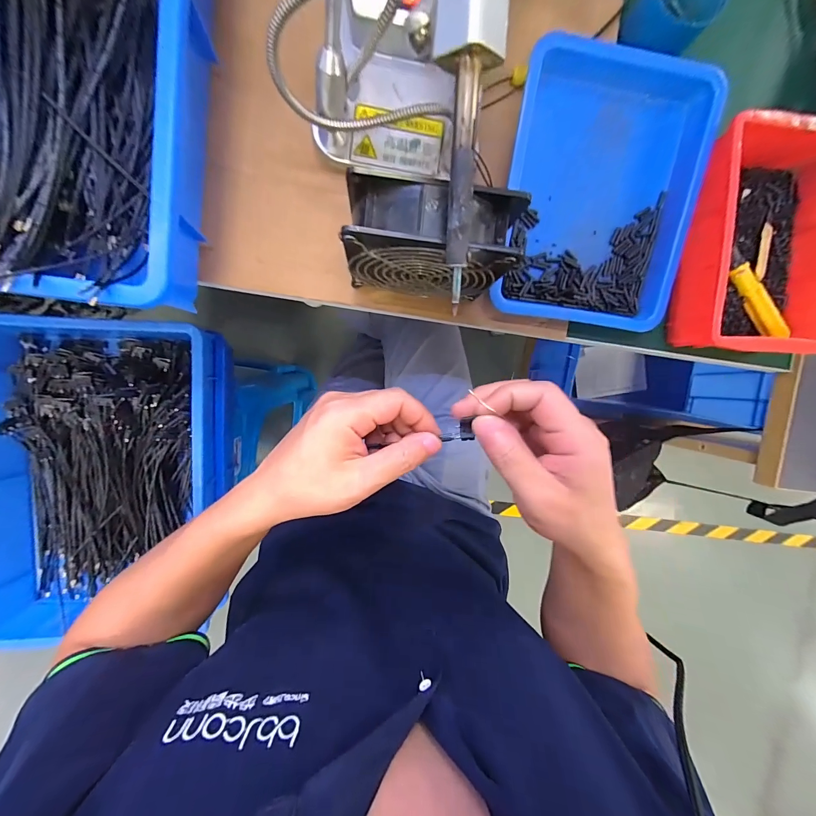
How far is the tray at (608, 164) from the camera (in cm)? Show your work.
Edges: (631, 47), (572, 321)
Physical size ~ 24.9 cm
Size in pixels = sqrt((631 - 572)**2 + (321 - 47)**2) = 280 px
Focal length ~ 350 px
Distance = focal length * physical size / size in pixels = 350 * 24.9 / 280 = 31.1 cm
